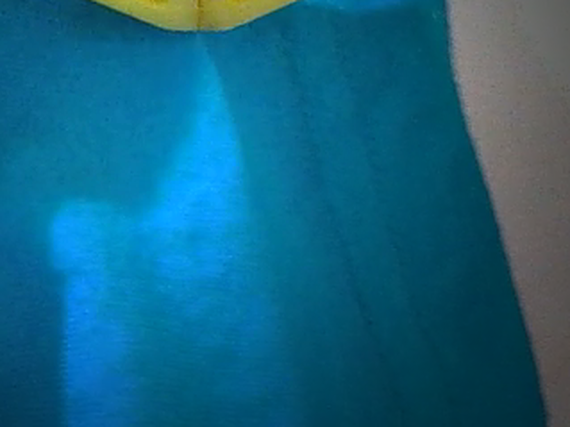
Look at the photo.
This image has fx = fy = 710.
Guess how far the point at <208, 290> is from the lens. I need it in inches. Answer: 3 inches
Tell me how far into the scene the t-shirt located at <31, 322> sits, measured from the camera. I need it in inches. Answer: 3 inches
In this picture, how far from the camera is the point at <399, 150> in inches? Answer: 4 inches
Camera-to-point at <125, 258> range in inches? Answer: 3 inches
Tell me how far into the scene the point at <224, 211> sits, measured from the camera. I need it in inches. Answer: 4 inches
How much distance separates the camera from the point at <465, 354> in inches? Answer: 4 inches
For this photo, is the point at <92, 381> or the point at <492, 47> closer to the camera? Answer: the point at <92, 381>
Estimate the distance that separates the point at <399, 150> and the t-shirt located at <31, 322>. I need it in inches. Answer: 2 inches
